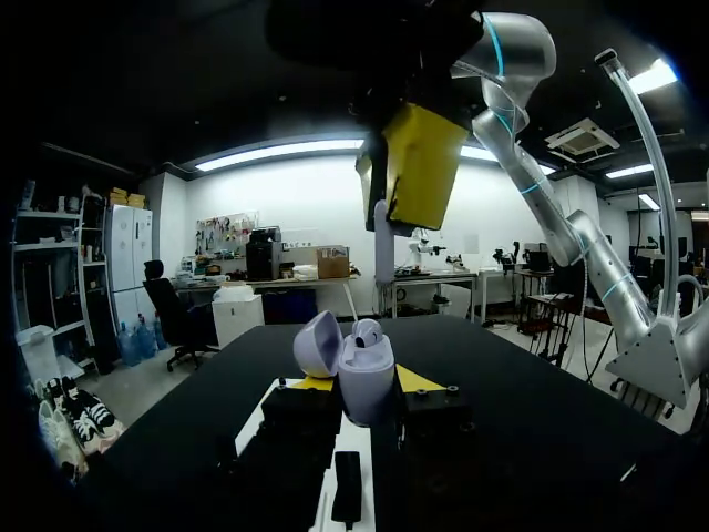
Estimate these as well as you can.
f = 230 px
Q1. What depth would a depth sensor at the camera report for the lid at x=318, y=344, in m? Roughly is fine.
A1. 0.1

Q2. What's the distance from my viewpoint to the point at x=271, y=371, in m? Roughly is fine.
A2. 0.4

Q3. Can you tell me which is farther away, the point at x=558, y=387 or the point at x=427, y=237?
A3. point at x=427, y=237

Q4. Judging from the image, how far is the point at x=558, y=387 from the lid at x=318, y=344, in m? Roughly is fine.
A4. 0.4

